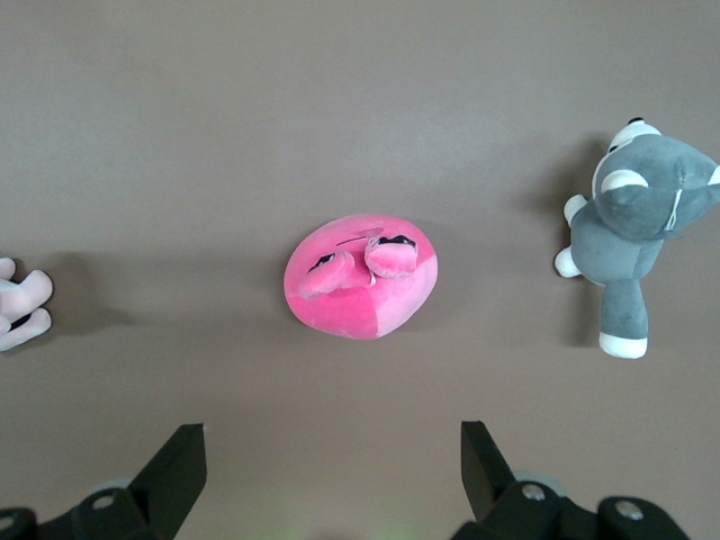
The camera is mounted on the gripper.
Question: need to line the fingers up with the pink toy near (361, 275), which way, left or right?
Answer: Right

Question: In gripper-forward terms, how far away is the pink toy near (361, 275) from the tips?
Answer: 29.0 centimetres

